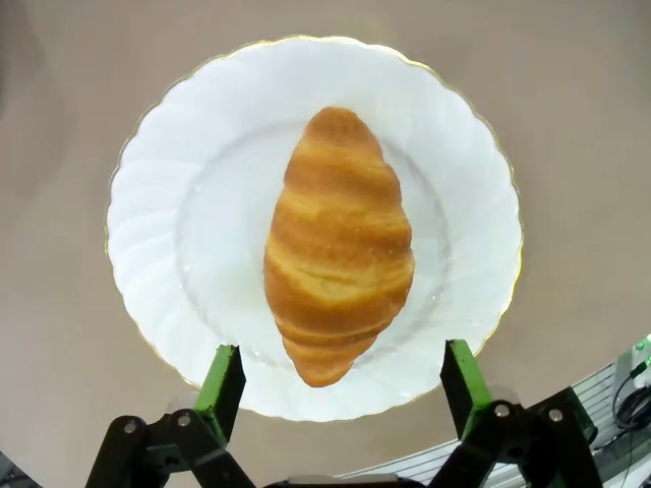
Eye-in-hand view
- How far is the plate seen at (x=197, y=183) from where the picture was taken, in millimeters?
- roughly 169 mm
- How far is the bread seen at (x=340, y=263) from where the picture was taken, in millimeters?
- roughly 143 mm
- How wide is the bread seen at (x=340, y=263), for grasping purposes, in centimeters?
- roughly 6 cm
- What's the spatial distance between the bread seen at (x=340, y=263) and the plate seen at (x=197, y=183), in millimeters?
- roughly 82 mm
